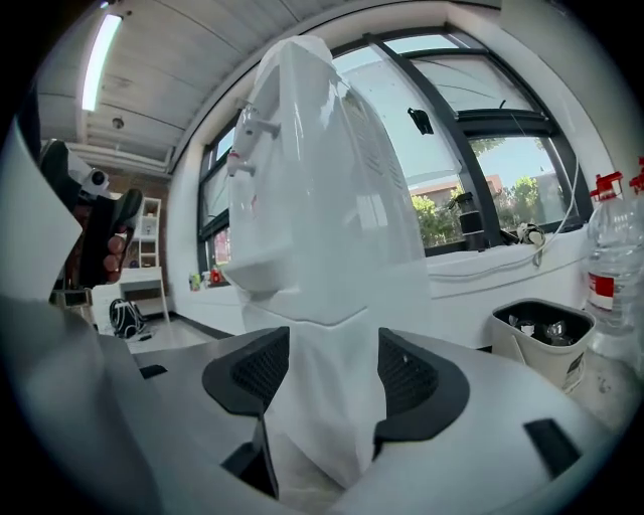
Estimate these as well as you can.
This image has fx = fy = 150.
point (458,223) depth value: 59.9 centimeters
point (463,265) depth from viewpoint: 34.5 centimeters
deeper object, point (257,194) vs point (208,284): point (208,284)
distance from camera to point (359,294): 10.1 centimeters
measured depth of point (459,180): 57.4 centimeters
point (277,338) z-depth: 8.1 centimeters
